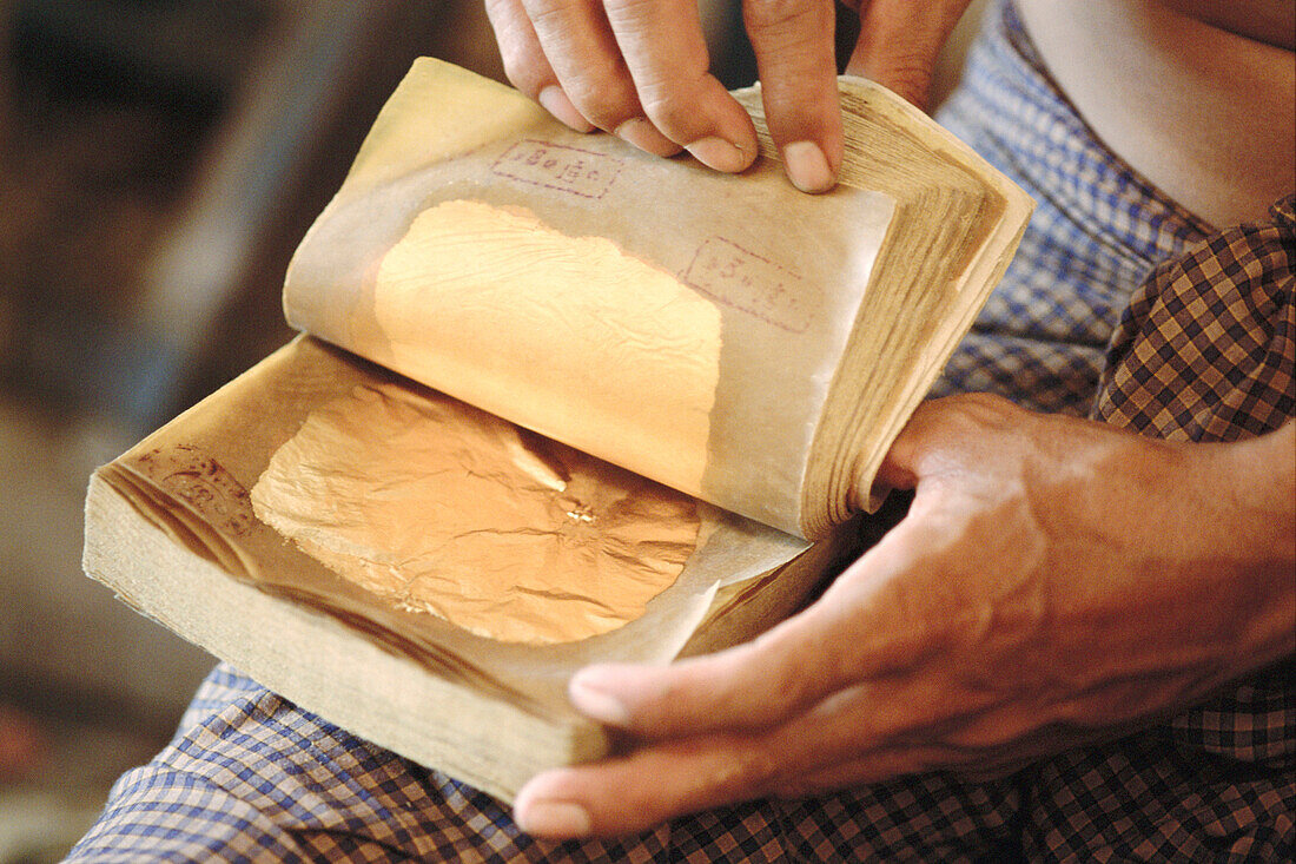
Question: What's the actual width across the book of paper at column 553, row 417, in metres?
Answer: 0.147 metres

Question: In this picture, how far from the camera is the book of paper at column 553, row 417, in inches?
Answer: 12.9 inches

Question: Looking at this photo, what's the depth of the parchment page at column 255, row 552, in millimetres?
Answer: 302 millimetres

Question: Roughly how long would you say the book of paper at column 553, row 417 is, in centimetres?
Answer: 22.8 centimetres

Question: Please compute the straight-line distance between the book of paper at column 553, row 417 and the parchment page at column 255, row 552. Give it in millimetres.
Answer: 78 millimetres

